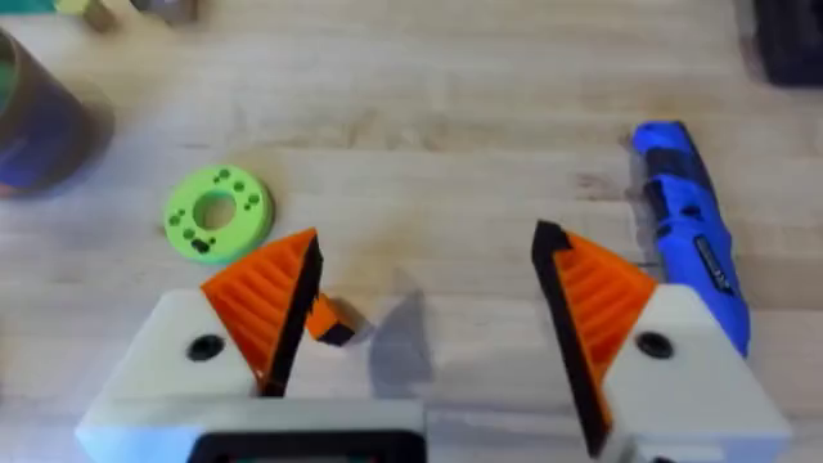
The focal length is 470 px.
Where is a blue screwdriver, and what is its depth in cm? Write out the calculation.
Pixel: (688, 232)
Opposite edges: (657, 249), (728, 231)
Size in the image = √((728 − 657)² + (249 − 231)²) = 73 px
Real size ≈ 5.8 cm
Distance = focal length × real size / size in the image = 470 × 5.8 / 73 = 37.3 cm
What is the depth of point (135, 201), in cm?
43.1
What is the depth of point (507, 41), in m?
0.481
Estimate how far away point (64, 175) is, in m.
0.435
